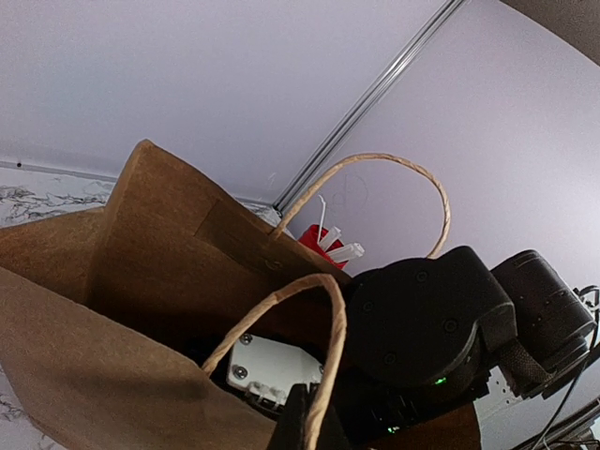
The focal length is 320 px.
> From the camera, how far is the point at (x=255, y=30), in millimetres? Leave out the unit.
540
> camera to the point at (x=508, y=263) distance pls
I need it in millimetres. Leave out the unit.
174
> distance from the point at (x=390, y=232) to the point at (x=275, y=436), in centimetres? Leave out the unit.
79
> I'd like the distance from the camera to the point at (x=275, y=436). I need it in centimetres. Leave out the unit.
6
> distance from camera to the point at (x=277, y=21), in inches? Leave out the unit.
22
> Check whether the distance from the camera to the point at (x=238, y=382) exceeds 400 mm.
Nope
